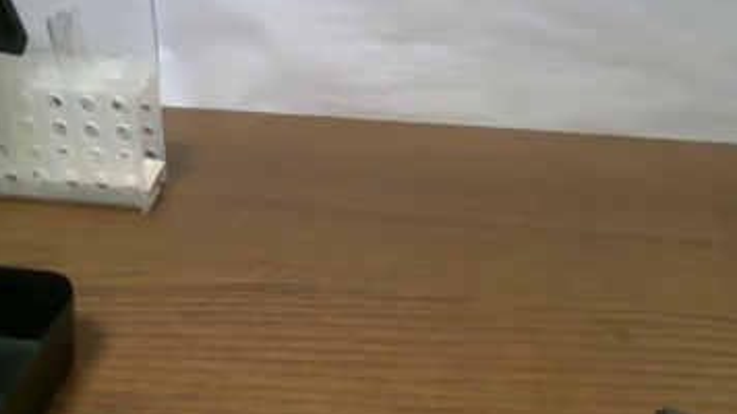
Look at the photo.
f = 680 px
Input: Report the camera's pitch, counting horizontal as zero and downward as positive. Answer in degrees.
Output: 30
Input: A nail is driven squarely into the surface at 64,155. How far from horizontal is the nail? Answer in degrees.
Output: 1
